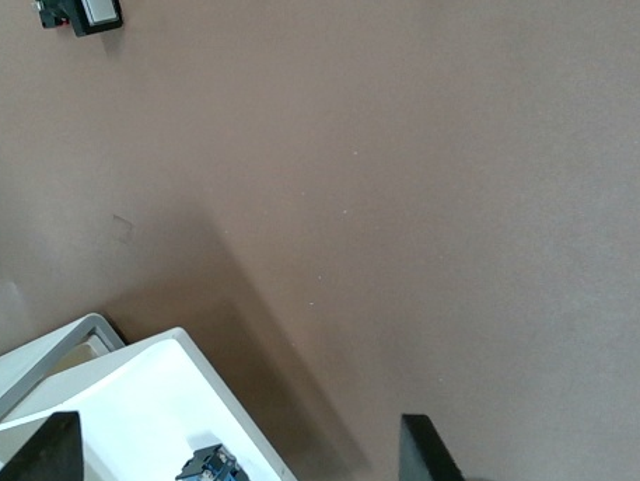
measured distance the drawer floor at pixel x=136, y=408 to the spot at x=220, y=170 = 199 millimeters
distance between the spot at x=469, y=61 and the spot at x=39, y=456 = 276 millimeters
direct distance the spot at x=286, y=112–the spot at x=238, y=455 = 247 millimeters
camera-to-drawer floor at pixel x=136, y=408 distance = 417 millimeters
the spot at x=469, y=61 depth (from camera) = 302 millimeters
